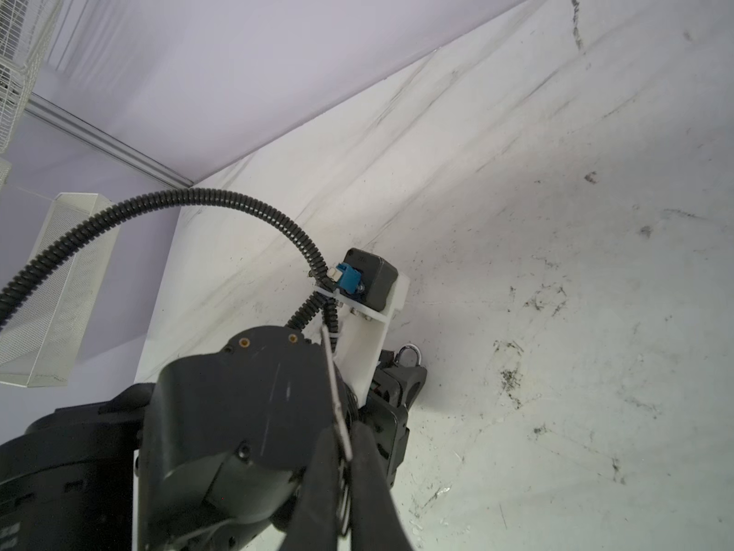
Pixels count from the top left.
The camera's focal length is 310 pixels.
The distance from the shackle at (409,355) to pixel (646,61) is 12in.
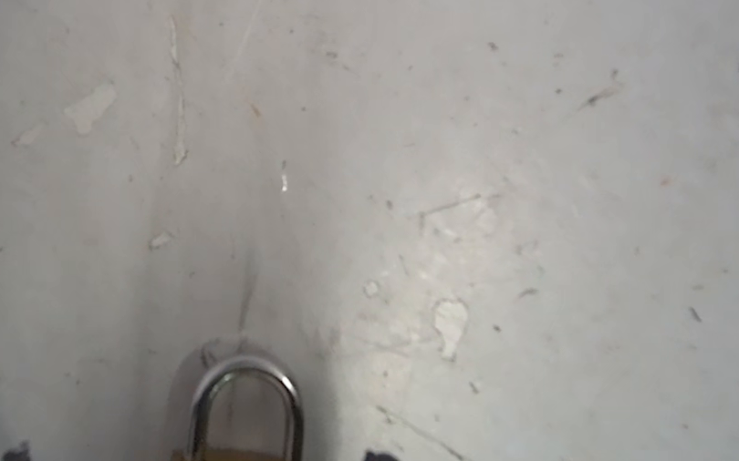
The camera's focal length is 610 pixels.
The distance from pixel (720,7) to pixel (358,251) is 3in.
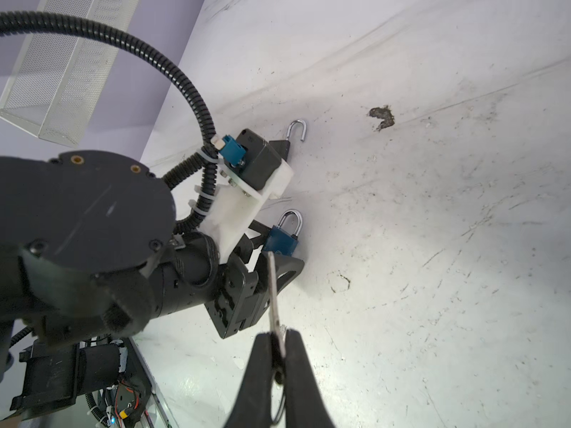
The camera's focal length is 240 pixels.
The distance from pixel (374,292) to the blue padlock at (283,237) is 4in.
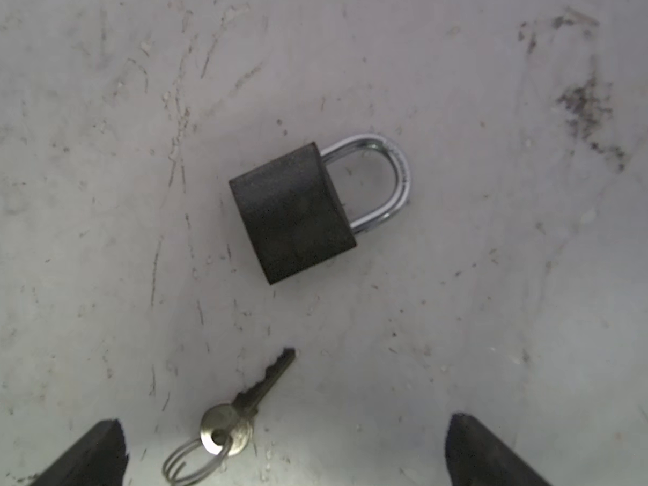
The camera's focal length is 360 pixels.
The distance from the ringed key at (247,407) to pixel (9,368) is 3in.
